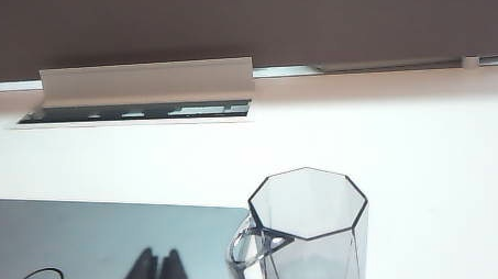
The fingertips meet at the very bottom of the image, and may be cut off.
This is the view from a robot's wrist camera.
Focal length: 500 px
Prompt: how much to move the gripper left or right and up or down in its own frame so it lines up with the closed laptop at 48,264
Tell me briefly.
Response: The gripper should go 0.14 meters left and 0.29 meters down.

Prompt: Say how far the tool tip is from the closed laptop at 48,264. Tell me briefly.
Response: That's about 0.39 meters.

